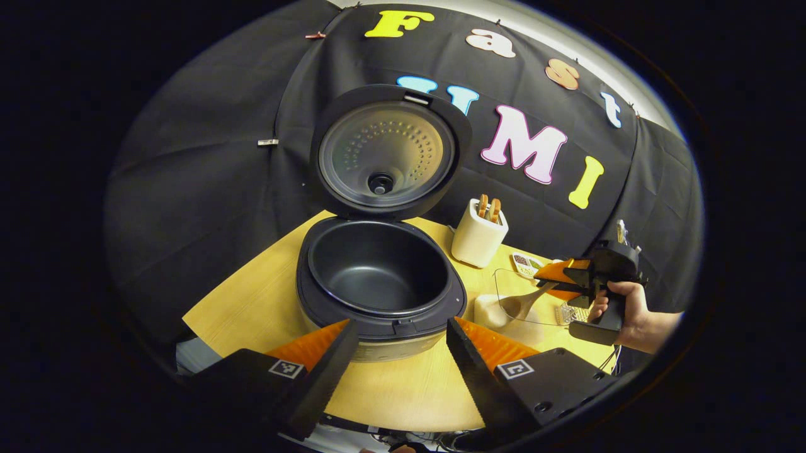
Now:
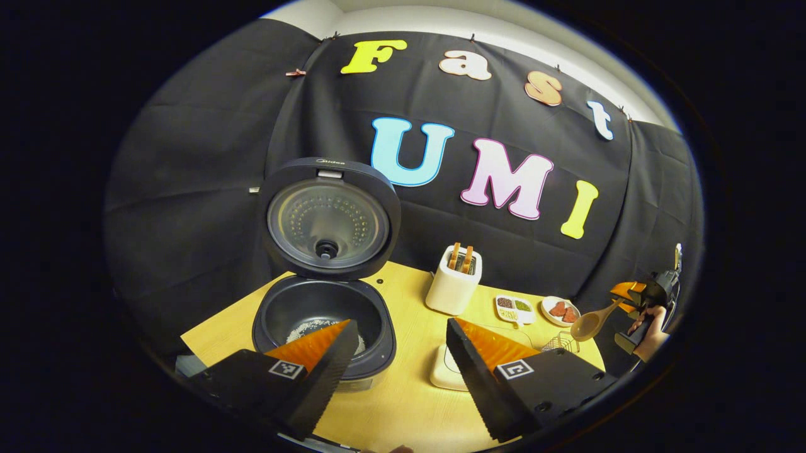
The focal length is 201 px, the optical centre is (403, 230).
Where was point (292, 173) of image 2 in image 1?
[371, 93]
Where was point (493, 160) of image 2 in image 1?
[514, 126]
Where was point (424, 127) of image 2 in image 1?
[450, 88]
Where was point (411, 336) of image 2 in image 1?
hidden
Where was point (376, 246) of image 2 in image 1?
[434, 182]
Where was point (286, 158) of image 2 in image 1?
[300, 111]
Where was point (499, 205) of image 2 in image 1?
[515, 166]
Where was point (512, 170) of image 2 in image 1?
[530, 136]
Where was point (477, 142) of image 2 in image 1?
[500, 108]
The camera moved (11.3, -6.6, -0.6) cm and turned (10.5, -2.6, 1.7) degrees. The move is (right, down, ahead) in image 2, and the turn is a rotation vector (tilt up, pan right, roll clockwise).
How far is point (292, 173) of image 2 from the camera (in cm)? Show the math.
Match in image 1: (371, 93)
Lens distortion: too large to triangulate
Estimated depth ≈ 22.4 cm
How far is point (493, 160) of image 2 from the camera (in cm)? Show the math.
Match in image 1: (514, 126)
Lens distortion: too large to triangulate
Estimated depth ≈ 69.4 cm
